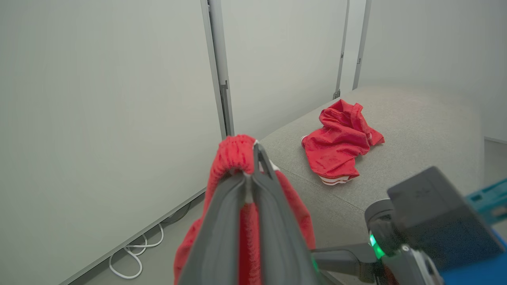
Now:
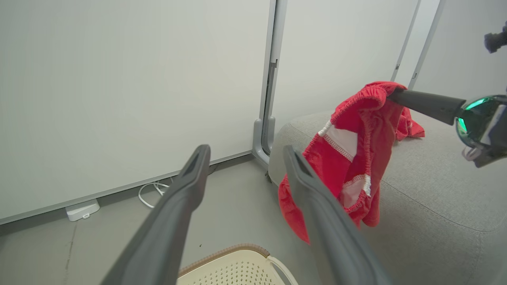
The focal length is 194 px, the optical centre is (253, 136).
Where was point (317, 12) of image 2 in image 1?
[256, 24]
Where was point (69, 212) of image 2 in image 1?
out of view
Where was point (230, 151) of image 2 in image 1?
[200, 185]
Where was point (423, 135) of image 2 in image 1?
[383, 141]
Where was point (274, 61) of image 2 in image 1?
[223, 82]
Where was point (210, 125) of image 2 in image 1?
[171, 168]
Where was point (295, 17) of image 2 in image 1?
[234, 34]
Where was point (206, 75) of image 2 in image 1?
[152, 119]
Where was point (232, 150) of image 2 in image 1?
[202, 183]
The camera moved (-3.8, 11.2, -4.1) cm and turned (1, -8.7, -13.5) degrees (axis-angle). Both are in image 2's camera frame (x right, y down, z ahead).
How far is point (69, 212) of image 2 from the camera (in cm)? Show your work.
In image 1: out of view, so can't triangulate
Estimated depth ≈ 61.7 cm
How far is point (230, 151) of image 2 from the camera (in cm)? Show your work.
In image 1: (200, 185)
Lens distortion: small
With the camera's turn undone = (200, 185) rotated by (-1, 8.7, 13.5) degrees = (220, 177)
Parallax in y = 177 - 151 = 26 px
Pixels from centre = 177 - 136 = 41 px
Depth = (focal length · move down - pixels from centre · move ahead) / parallax = (194 · 11.2 - 41 · (-4.1)) / 26 = (2172.8 - (-168.1)) / 26 = 2340.9 / 26 = 90.0 cm
